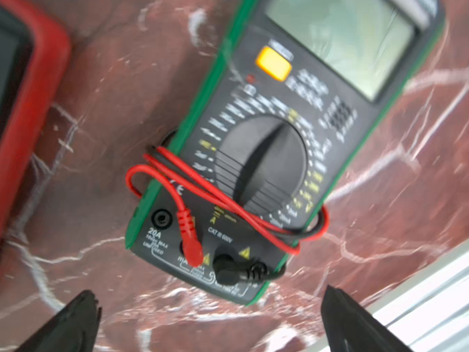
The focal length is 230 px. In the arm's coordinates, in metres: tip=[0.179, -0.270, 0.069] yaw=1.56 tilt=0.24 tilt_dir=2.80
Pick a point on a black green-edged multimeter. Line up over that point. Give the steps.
Black green-edged multimeter: pixel (335, 29)
Spot straight below the gripper: (208, 266)
Error right in the picture ~ 0.057 m
Error up in the picture ~ 0.101 m
Picture right, in the arm's axes = (cos(yaw), sin(yaw)) = (cos(1.56), sin(1.56)) = (0.011, 1.000)
Picture up, in the arm's axes = (-sin(yaw), cos(yaw)) = (-1.000, 0.011)
Move = error right * picture right + error up * picture up = 0.057 * (0.011, 1.000) + 0.101 * (-1.000, 0.011) = (-0.100, 0.058) m
New position = tip + move = (0.179, -0.270) + (-0.100, 0.058) = (0.079, -0.212) m
Distance to move = sqrt((-0.100)**2 + 0.058**2) = 0.116 m
Lined up to begin with (within 0.02 m)? 0.116 >= 0.02, so no
